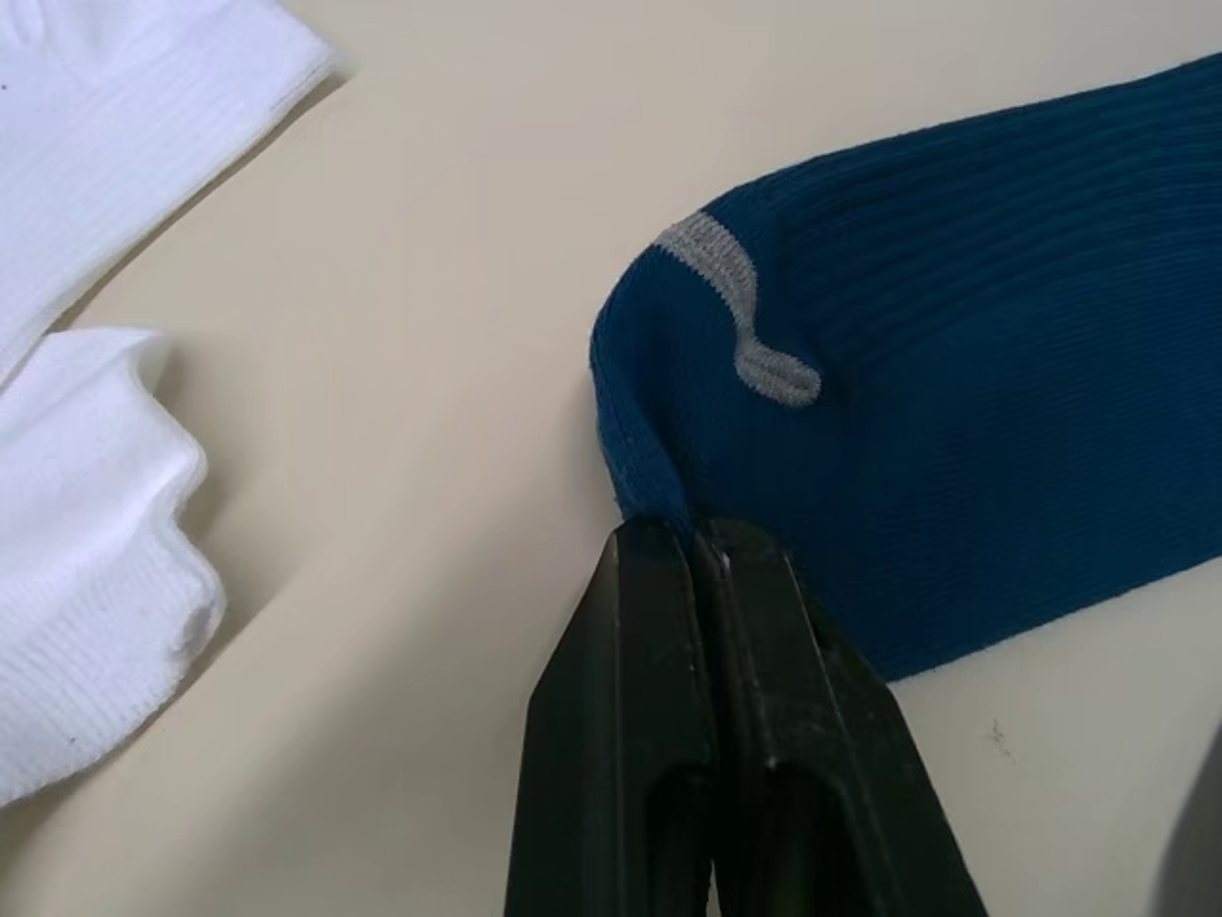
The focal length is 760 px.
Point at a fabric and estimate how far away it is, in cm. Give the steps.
Location: (927, 354)
Edge pixels: (884, 142), (1008, 635)
Span in pixels = sqrt((1008 - 884)^2 + (635 - 142)^2) = 508 px
True span: about 7.2 cm
Depth = focal length * true span / span in pixels = 760 * 7.2 / 508 = 10.8 cm
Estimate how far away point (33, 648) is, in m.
0.102
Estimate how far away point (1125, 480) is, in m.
0.107
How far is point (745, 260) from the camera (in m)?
0.103
